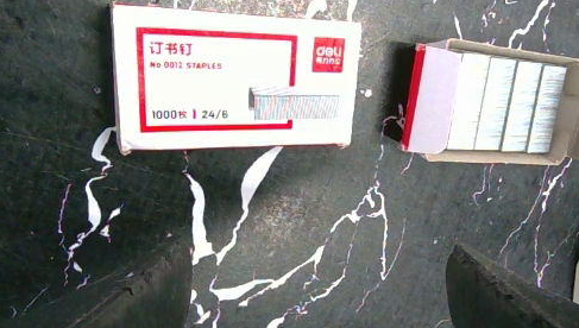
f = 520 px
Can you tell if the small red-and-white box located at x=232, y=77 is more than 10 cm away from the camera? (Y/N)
Y
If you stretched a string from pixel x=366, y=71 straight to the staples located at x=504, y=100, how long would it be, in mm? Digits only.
58
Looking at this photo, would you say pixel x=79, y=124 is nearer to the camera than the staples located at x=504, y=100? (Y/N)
Y
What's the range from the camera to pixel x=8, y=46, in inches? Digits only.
5.4
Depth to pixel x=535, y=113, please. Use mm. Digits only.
197
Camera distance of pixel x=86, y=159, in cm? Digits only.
15.1
